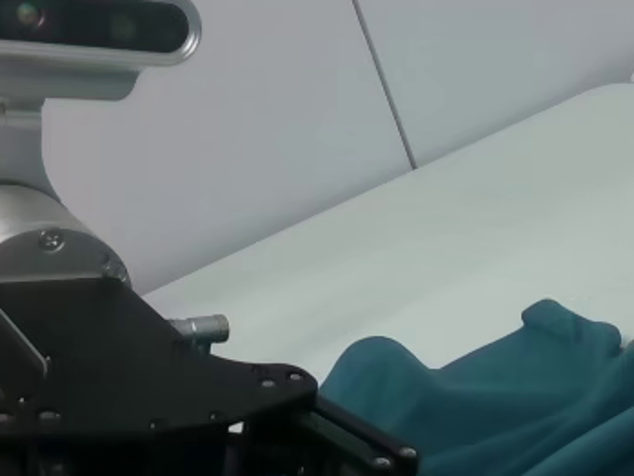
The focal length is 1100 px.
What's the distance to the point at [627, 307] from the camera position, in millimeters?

533 mm

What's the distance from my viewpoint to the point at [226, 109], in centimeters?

81.6 cm

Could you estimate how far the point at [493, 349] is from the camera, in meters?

0.545 m

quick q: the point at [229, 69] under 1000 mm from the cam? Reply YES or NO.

YES

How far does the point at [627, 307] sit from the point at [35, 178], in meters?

0.298 m

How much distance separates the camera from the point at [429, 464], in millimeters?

453 mm

